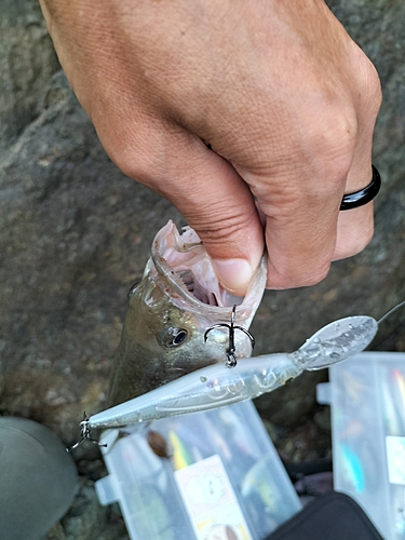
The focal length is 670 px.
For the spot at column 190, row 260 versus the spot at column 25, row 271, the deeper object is the spot at column 25, row 271.
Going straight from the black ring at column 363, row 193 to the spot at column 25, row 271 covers 15.4cm.
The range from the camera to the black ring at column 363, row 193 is 24.5cm.
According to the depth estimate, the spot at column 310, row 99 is 17.7cm from the camera.
